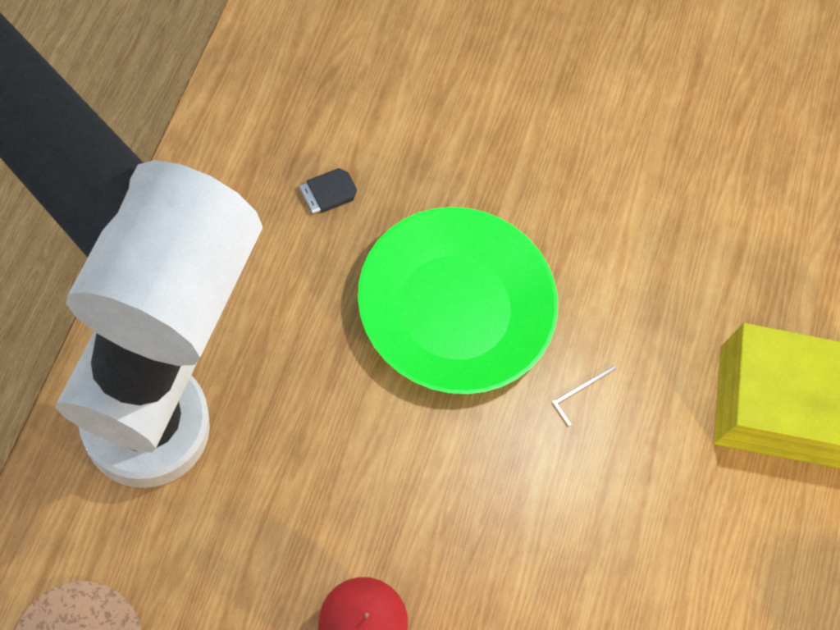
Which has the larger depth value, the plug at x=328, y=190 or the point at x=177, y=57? the point at x=177, y=57
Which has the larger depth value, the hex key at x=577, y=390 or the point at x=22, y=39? the hex key at x=577, y=390
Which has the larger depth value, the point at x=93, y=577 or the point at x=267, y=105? the point at x=267, y=105
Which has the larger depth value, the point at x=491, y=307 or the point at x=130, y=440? the point at x=491, y=307
